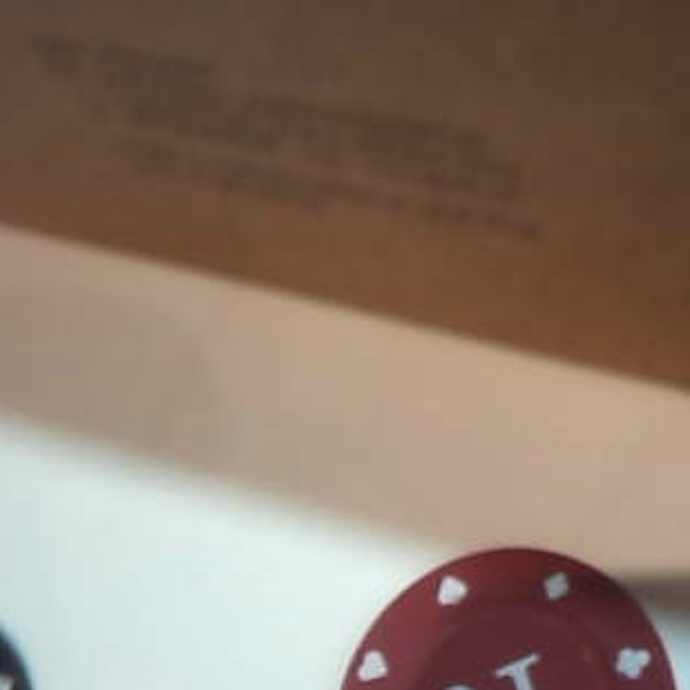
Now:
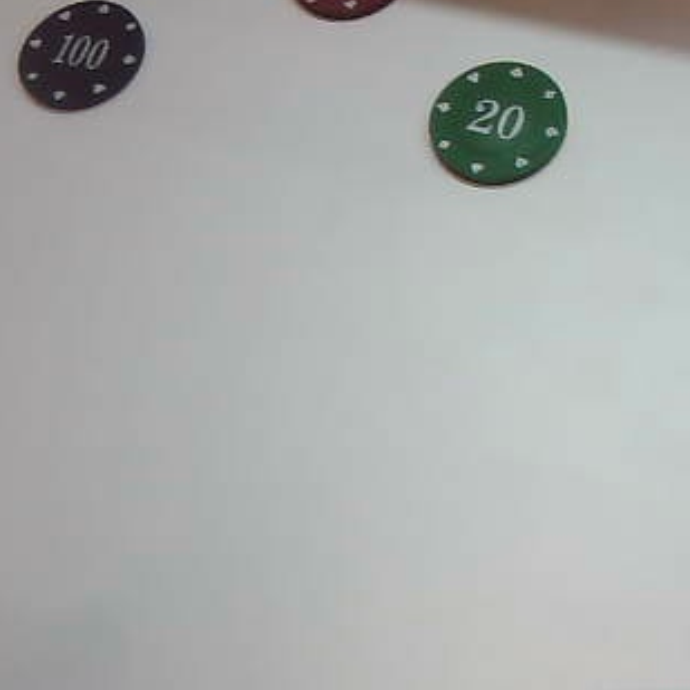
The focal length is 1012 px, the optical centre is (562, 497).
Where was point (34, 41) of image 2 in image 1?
out of view
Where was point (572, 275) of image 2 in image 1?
out of view
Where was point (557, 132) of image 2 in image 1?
out of view
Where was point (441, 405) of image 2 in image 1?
out of view
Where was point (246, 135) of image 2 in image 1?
out of view
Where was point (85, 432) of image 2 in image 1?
out of view
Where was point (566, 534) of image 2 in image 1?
out of view
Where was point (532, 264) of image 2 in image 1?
out of view
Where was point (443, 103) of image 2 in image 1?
out of view
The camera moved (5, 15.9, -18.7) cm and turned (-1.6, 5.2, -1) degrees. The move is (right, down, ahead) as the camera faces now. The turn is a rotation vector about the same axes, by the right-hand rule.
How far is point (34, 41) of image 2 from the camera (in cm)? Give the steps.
Match in image 1: out of view, so can't triangulate
Estimated depth ≈ 30.9 cm
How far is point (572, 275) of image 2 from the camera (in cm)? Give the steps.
Match in image 1: out of view, so can't triangulate
Estimated depth ≈ 26.8 cm
